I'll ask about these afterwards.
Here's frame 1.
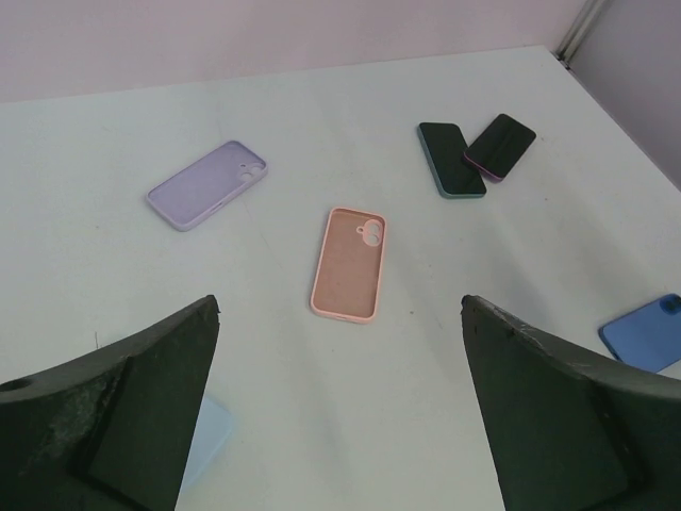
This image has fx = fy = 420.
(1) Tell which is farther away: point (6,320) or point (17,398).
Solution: point (6,320)
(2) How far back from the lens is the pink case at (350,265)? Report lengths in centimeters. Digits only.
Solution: 50.3
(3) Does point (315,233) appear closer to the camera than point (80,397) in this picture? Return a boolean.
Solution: false
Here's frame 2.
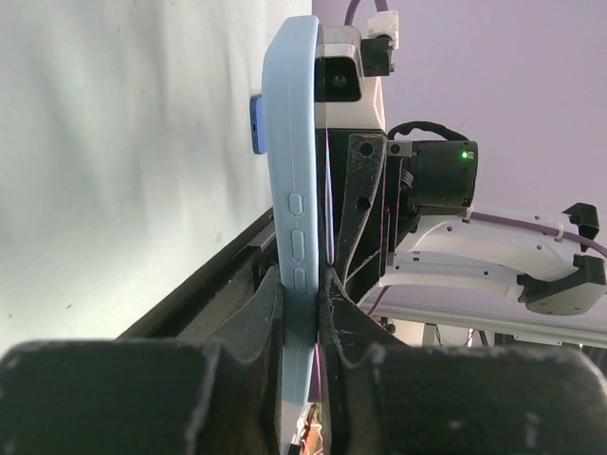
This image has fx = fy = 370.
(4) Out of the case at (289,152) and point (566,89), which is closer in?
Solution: case at (289,152)
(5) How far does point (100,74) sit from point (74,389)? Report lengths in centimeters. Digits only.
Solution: 24.5
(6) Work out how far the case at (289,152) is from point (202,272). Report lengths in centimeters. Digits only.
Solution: 29.7
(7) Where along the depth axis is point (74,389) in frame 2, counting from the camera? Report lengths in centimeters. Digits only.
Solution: 3.1
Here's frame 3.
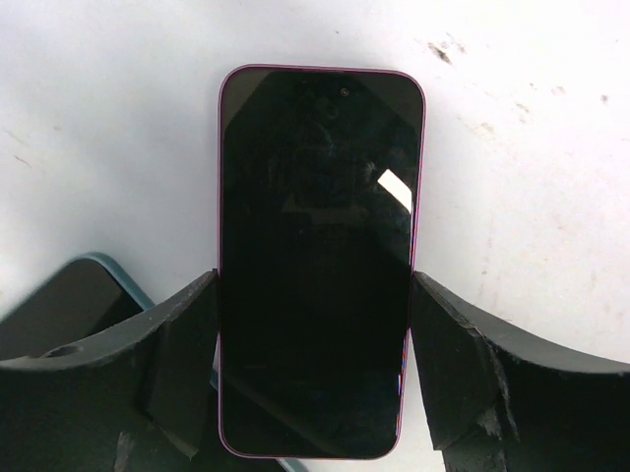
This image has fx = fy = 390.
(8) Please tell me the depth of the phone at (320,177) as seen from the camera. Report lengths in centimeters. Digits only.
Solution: 13.5
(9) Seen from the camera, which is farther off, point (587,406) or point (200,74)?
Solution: point (200,74)
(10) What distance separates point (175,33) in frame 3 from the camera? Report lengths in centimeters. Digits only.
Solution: 13.7
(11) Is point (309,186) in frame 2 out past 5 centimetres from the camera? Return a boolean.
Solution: true
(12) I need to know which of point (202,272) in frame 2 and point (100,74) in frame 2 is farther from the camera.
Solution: point (202,272) in frame 2
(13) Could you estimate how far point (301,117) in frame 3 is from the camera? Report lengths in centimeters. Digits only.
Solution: 13.1
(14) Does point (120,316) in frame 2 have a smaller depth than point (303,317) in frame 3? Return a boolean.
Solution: false
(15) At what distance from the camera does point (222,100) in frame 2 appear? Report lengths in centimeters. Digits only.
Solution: 37.7
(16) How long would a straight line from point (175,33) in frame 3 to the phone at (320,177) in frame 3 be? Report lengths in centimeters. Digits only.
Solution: 7.4
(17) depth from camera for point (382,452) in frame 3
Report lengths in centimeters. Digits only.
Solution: 15.2
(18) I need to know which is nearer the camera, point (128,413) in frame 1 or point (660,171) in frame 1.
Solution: point (128,413) in frame 1
